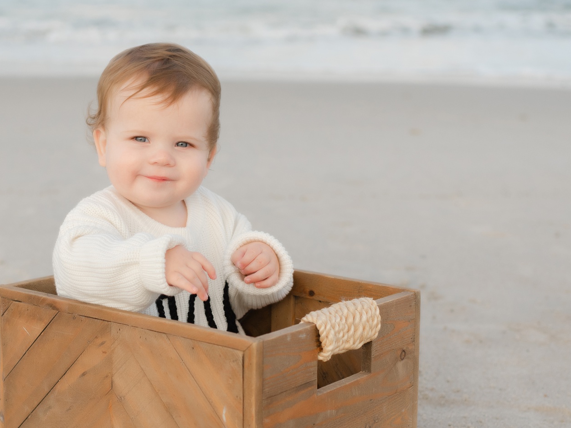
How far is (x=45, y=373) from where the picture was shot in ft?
6.87

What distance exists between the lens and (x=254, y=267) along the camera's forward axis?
2353mm

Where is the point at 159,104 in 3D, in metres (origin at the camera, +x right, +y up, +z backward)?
(-0.30, 0.26, -2.17)

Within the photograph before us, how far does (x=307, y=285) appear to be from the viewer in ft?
8.03

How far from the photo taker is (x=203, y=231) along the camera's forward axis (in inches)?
95.5

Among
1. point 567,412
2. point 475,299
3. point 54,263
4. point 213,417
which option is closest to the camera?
point 213,417

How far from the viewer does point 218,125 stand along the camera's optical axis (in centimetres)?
233

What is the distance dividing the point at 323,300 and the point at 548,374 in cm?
97

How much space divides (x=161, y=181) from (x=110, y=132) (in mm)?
172

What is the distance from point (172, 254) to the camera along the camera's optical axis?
200 centimetres

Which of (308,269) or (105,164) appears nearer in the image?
(105,164)

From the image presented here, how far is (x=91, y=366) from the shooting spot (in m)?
2.01

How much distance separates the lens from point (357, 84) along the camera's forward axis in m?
9.07

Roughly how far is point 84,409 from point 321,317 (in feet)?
1.94

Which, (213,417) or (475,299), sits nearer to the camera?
(213,417)

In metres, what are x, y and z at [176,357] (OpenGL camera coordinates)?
(-0.22, -0.29, -1.86)

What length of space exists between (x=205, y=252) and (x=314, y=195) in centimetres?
276

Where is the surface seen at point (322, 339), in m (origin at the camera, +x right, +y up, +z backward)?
(0.07, -0.25, -1.88)

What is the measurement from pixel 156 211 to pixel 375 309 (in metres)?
0.67

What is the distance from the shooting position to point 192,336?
182cm

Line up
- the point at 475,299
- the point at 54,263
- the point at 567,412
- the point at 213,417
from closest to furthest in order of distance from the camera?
the point at 213,417
the point at 54,263
the point at 567,412
the point at 475,299

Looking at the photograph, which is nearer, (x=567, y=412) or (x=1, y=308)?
(x=1, y=308)

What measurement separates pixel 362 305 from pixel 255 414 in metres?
0.37
